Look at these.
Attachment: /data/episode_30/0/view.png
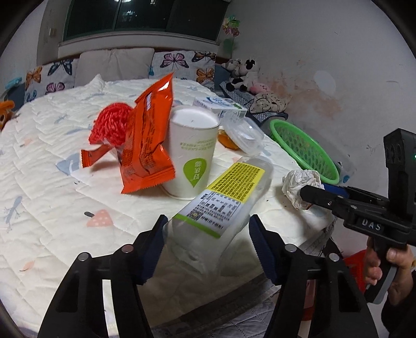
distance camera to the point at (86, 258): 58 millimeters
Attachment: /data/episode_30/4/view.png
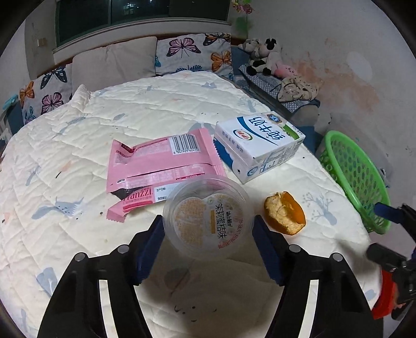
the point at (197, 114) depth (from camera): 257 millimeters
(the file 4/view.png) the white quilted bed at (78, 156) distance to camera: 179 millimeters
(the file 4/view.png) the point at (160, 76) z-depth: 385 millimeters
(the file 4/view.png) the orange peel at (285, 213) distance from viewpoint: 138 millimeters
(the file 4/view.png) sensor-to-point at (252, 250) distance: 132 millimeters
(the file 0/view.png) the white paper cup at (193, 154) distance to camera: 143 millimeters
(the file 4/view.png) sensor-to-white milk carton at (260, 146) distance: 152 millimeters
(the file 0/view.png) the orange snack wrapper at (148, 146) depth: 120 millimeters
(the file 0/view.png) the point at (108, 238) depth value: 124 millimeters
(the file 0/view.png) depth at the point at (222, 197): 121 millimeters
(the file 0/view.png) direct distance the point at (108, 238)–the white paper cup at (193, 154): 115 millimeters
